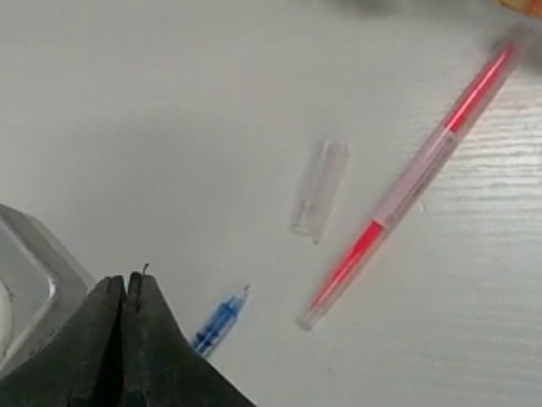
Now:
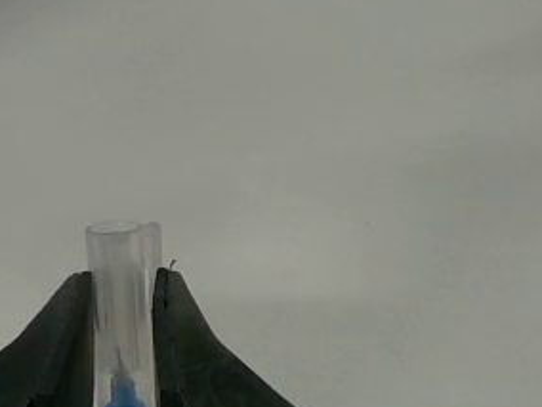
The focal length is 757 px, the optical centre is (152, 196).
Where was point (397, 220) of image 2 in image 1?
[7, 95]
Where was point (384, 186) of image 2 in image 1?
[0, 70]
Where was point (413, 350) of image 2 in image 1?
[9, 188]
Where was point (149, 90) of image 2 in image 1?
out of view
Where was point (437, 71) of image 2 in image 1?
out of view
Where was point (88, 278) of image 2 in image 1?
on the gripper
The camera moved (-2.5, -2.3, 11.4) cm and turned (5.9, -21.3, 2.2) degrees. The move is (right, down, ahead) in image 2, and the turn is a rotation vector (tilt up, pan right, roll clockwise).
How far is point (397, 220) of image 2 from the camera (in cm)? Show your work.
Same point in image 1: (7, 95)
Lens distortion: small
With the camera's turn undone = (7, 95) rotated by (-5.9, 21.3, -2.2) degrees = (290, 175)
Shift in x = 290 - 397 = -107 px
Pixels from centre = 290 - 152 = 138 px
Depth = (focal length · move right - pixels from centre · move ahead) / shift = (757 · (-2.5) - 138 · 11.4) / (-107) = (-1892.5 - 1573.2) / (-107) = -3465.7 / (-107) = 32.4 cm
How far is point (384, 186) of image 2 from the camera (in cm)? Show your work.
Same point in image 1: (0, 70)
Lens distortion: small
With the camera's turn undone = (0, 70) rotated by (-5.9, 21.3, -2.2) degrees = (282, 151)
Shift in x = 282 - 384 = -102 px
Pixels from centre = 282 - 152 = 130 px
Depth = (focal length · move right - pixels from centre · move ahead) / shift = (757 · (-2.5) - 130 · 11.4) / (-102) = (-1892.5 - 1482) / (-102) = -3374.5 / (-102) = 33.1 cm
